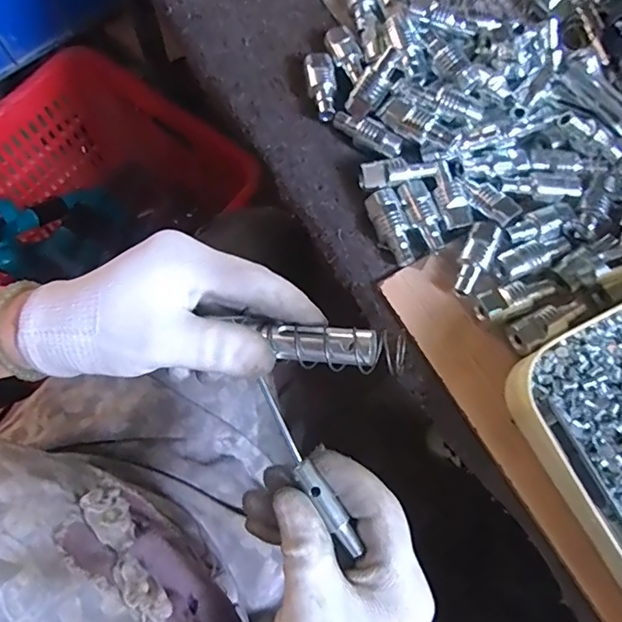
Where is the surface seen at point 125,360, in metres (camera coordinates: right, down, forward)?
(-0.089, 0.024, 0.244)

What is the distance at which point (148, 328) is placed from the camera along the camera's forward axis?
23.8cm

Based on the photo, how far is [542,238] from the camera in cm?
34.0

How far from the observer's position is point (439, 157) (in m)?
0.36

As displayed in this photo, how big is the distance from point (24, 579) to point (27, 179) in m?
0.79

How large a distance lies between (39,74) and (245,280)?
672mm

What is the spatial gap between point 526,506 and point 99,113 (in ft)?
2.85

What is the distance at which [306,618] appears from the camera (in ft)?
0.75

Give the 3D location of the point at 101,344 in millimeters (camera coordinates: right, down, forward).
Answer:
(-100, 16, 242)

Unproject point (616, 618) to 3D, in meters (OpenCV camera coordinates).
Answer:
(0.166, 0.167, 0.284)

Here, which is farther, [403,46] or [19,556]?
[403,46]

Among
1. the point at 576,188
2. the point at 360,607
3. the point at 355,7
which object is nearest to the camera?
the point at 360,607

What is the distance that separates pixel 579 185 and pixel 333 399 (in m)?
0.58

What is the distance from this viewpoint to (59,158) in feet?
2.82

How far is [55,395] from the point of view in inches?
17.95

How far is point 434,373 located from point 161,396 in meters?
0.24

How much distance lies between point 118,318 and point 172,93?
88.8cm

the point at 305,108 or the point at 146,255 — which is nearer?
the point at 146,255

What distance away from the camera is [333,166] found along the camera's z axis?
0.37 m

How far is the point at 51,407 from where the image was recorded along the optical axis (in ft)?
1.45

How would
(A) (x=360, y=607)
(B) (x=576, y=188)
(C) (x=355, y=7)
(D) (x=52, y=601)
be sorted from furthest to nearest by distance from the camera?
(C) (x=355, y=7) > (B) (x=576, y=188) > (A) (x=360, y=607) > (D) (x=52, y=601)

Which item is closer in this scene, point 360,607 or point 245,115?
point 360,607

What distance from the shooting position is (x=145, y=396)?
1.438ft
